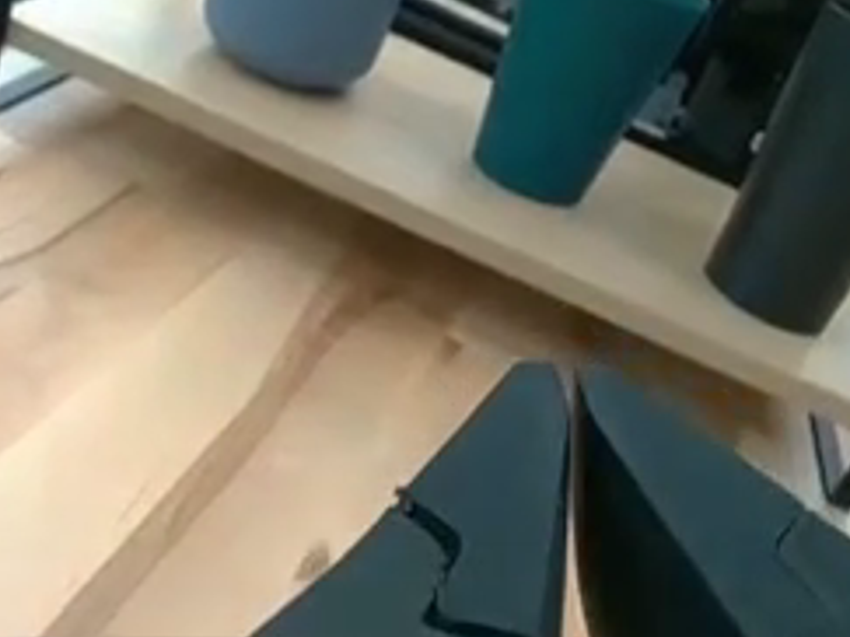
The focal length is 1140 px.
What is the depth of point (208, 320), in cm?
44.2
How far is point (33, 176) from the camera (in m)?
0.474
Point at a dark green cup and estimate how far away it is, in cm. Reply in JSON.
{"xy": [606, 8], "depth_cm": 49.4}
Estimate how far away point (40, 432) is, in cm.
36.1
